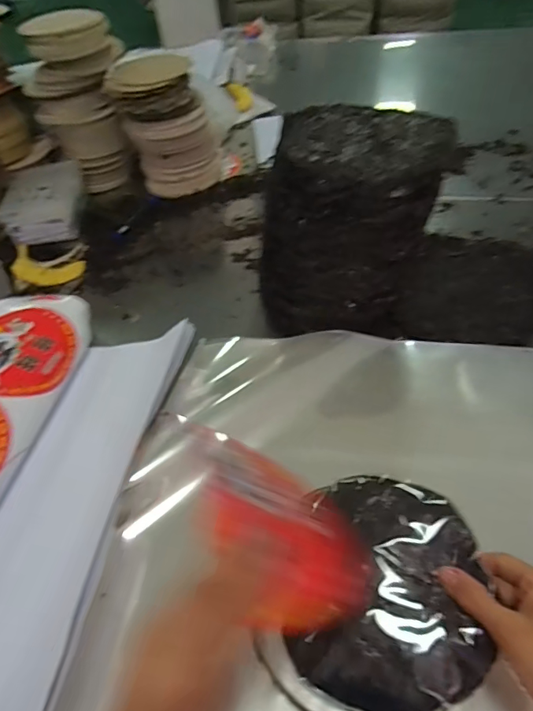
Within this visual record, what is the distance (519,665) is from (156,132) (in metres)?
0.857

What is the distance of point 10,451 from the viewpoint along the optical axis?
20.29 inches

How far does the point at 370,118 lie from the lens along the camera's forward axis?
569 millimetres

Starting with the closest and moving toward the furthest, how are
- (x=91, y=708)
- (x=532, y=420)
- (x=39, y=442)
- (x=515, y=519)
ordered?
1. (x=91, y=708)
2. (x=515, y=519)
3. (x=532, y=420)
4. (x=39, y=442)

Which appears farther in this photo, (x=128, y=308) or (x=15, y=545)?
(x=128, y=308)

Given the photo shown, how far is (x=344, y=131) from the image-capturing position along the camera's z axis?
1.821 feet

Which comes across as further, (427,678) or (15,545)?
(15,545)

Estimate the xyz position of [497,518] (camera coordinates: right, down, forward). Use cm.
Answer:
(22.2, 15.7, 44.5)

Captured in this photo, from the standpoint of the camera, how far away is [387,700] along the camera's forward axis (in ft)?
1.063

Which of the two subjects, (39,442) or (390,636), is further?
(39,442)

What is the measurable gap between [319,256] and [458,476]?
274mm

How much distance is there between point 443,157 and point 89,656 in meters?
0.568

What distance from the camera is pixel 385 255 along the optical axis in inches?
20.23

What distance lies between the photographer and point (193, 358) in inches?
24.34

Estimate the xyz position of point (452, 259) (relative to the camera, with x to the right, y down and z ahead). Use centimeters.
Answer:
(27.7, -14.3, 69.0)

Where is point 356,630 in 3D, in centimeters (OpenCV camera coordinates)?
(6.6, 20.3, 34.2)

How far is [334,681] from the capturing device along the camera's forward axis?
0.338 meters

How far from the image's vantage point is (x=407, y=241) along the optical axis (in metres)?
0.508

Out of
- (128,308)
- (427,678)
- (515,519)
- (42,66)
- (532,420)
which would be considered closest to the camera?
(427,678)

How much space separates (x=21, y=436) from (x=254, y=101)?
3.284ft

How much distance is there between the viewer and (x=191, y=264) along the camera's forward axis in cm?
77.2

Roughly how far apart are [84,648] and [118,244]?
610 millimetres

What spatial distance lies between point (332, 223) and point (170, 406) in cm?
27.8
